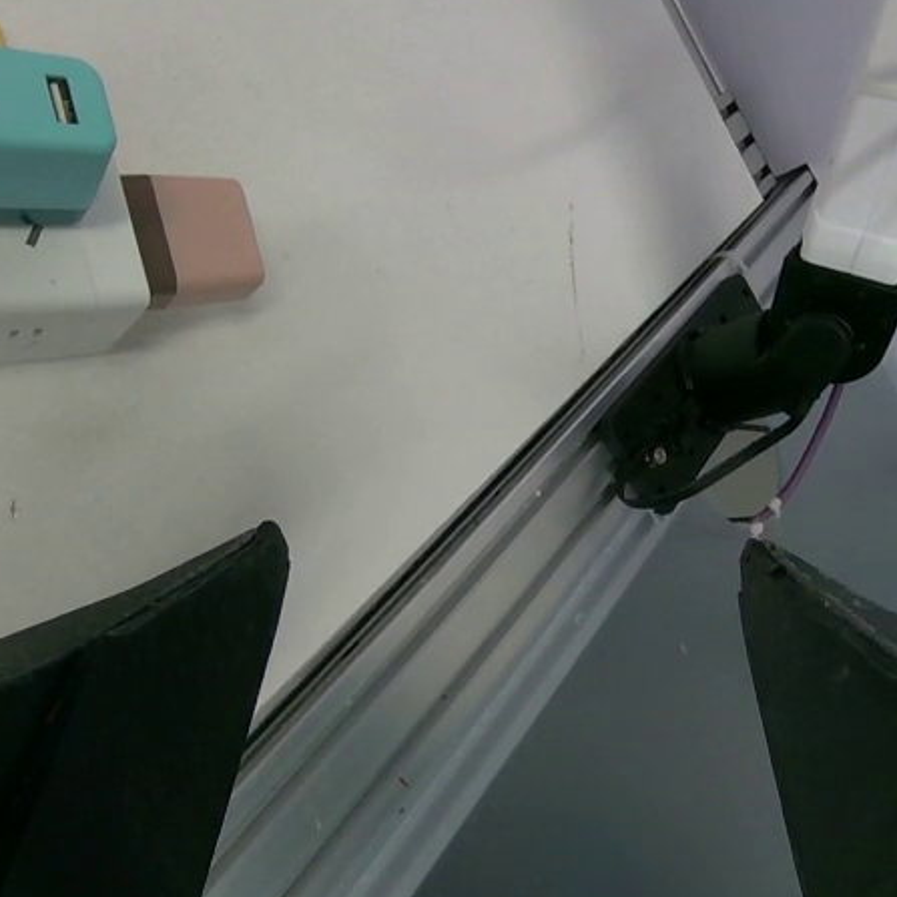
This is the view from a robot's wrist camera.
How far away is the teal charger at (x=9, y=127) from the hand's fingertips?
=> About 15.5 centimetres
